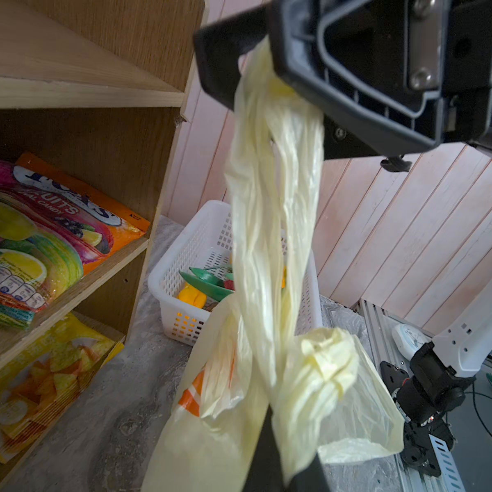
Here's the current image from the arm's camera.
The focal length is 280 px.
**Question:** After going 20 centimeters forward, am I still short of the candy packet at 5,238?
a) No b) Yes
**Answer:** a)

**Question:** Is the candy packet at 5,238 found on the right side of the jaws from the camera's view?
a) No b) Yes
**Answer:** a)

